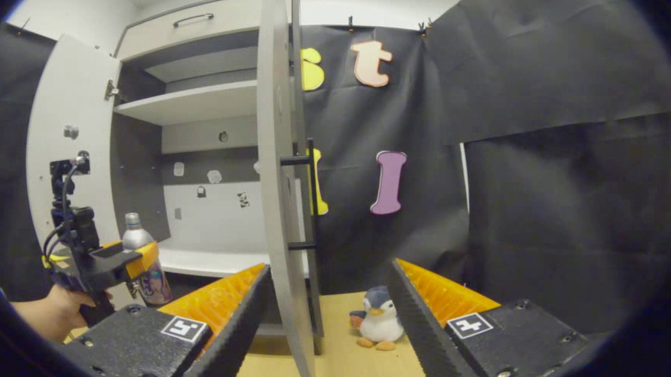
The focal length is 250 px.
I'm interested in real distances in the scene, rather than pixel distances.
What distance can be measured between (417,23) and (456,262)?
4.851 ft

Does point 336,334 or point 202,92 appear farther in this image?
point 336,334

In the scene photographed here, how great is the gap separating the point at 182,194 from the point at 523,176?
3.689ft

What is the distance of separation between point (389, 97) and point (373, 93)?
0.07m

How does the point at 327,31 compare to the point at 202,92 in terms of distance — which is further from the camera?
the point at 327,31

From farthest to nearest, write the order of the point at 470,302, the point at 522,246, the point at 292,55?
the point at 522,246, the point at 292,55, the point at 470,302

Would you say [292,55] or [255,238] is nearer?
[292,55]

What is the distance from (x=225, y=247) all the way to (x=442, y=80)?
1161 millimetres

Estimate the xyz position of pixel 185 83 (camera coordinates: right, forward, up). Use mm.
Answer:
(-519, 662, 403)

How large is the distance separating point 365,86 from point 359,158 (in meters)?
0.36

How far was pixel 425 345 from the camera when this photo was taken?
0.258ft

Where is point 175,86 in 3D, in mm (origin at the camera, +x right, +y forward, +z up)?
(-565, 657, 398)

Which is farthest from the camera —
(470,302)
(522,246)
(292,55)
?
(522,246)

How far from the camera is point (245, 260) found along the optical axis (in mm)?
614

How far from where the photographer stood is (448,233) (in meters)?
1.03

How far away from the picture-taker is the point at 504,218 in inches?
27.62

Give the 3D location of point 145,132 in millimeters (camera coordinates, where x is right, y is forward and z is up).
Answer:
(-598, 582, 187)

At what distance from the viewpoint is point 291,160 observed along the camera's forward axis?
0.24 meters

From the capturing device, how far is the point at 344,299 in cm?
98.1

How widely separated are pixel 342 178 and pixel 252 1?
783mm

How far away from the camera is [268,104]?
0.676ft

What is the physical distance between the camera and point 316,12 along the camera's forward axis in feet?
3.33

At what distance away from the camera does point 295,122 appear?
45.5cm
